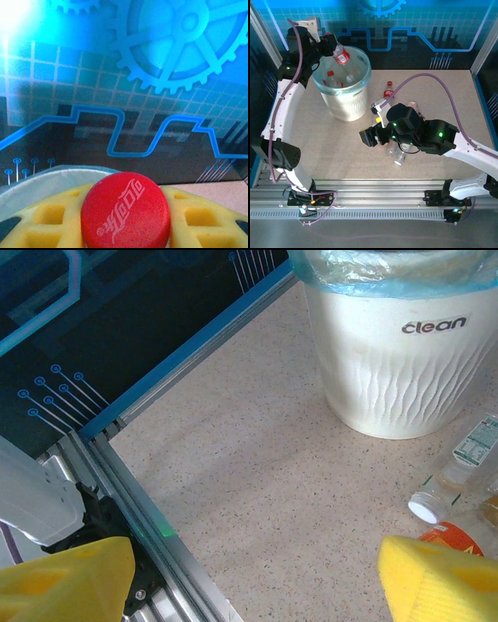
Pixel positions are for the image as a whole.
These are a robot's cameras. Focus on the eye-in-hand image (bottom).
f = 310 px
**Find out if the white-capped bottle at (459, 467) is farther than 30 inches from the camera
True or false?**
false

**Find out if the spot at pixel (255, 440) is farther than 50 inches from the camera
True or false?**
false

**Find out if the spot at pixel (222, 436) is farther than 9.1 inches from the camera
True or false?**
true

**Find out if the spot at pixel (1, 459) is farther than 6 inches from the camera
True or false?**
true

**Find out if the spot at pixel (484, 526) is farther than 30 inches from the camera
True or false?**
false

